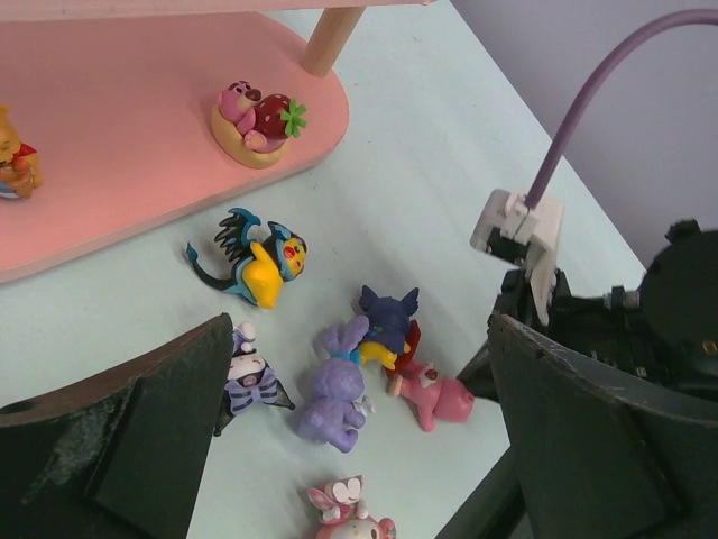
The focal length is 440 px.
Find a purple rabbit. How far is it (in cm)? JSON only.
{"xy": [338, 381], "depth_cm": 28.1}
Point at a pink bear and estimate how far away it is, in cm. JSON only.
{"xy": [444, 399], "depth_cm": 33.0}
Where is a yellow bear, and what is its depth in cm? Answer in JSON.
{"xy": [20, 176], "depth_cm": 22.9}
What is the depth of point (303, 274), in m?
0.35
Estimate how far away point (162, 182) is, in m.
0.29
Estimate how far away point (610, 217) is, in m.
0.75
